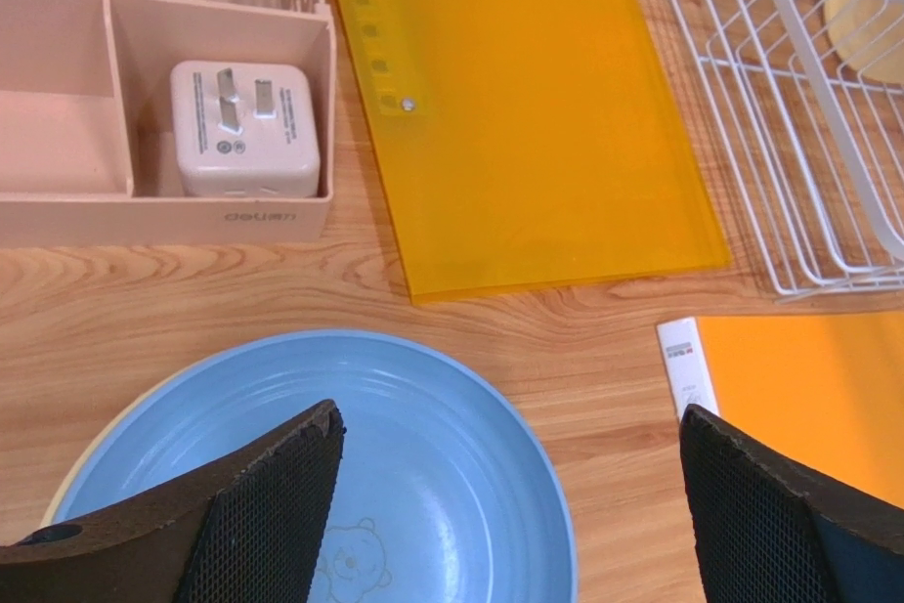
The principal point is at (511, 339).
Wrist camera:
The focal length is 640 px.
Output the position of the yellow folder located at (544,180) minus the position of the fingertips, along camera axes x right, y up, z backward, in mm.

21, 117, -241

